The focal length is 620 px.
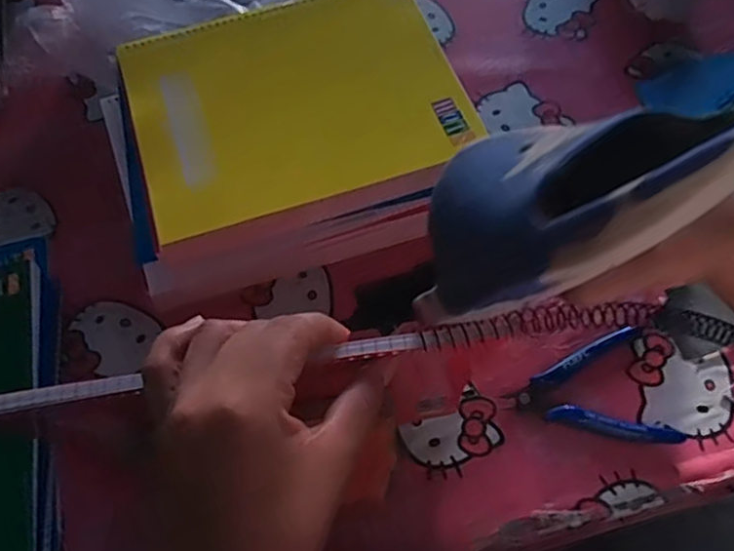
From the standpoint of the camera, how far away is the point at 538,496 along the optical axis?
1.446ft

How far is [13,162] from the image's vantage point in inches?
24.33

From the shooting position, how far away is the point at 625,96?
23.53 inches

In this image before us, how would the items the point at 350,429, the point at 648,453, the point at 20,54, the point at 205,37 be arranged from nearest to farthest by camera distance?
the point at 350,429 → the point at 648,453 → the point at 205,37 → the point at 20,54

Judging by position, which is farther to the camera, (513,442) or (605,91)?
(605,91)

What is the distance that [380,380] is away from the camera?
0.274 meters

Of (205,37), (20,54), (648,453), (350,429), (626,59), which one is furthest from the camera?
(626,59)

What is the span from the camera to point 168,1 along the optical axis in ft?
1.768

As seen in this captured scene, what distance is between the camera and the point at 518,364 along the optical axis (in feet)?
1.574

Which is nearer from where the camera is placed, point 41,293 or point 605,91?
point 41,293

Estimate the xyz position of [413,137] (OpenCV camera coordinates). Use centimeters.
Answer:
(3.4, -10.3, 46.4)

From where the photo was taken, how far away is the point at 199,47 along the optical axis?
1.618ft

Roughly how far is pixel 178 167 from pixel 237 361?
0.269 metres

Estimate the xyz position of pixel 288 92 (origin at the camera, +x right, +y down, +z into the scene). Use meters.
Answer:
(-0.061, -0.142, 0.478)

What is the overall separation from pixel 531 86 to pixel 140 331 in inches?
16.82

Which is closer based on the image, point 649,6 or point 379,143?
point 379,143

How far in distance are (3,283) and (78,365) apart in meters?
0.098

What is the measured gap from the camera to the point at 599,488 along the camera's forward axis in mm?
441

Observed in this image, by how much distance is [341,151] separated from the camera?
0.463 metres

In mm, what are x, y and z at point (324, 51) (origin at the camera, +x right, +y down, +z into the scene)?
(-34, -175, 484)

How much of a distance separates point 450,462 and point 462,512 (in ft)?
0.111

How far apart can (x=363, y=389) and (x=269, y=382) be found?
52mm

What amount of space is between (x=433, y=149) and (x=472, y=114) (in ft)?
0.158
